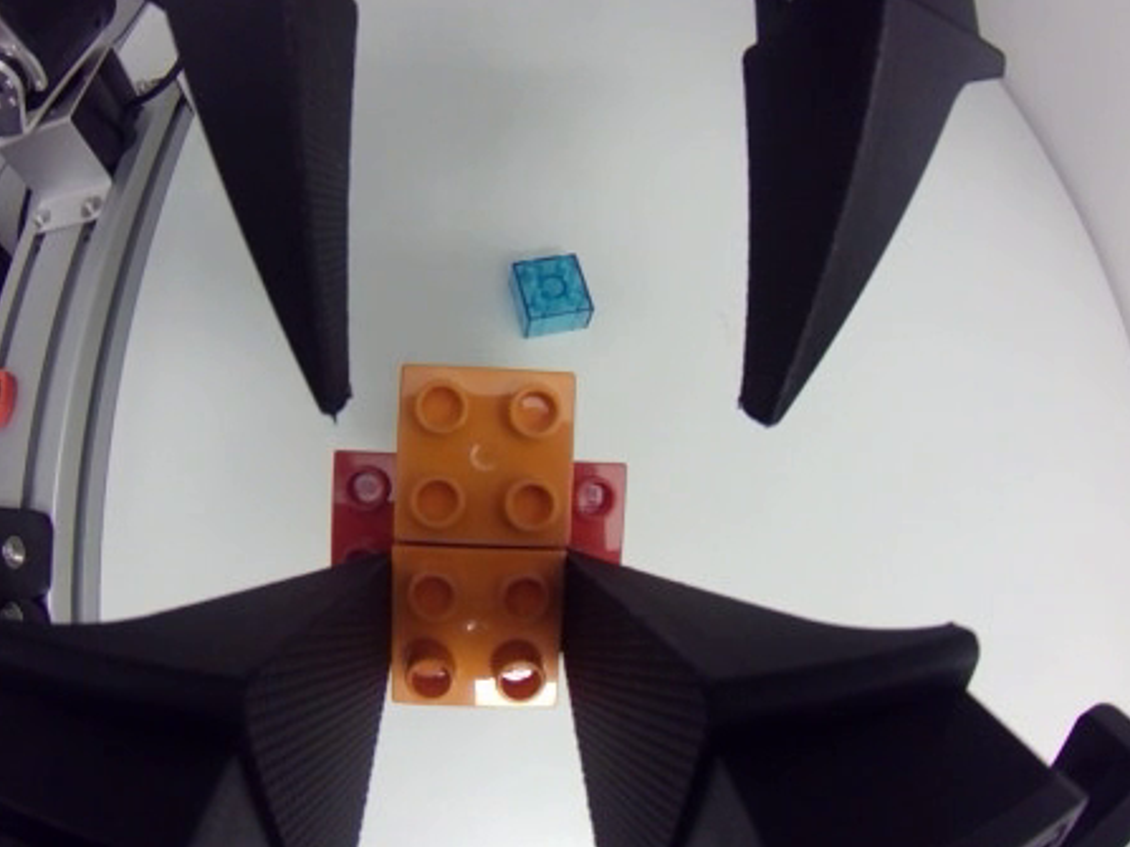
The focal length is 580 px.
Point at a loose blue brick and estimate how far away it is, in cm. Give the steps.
Pixel: (554, 289)
Edge pixels: (545, 257), (559, 332)
Size in pixels = √((559 - 545)² + (332 - 257)²) = 76 px
Actual size ≈ 3.6 cm
Distance from the camera = focal length × actual size / size in pixels = 580 × 3.6 / 76 = 27.5 cm
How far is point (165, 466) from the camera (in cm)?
24.4
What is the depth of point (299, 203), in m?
0.068
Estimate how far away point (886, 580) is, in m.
0.235
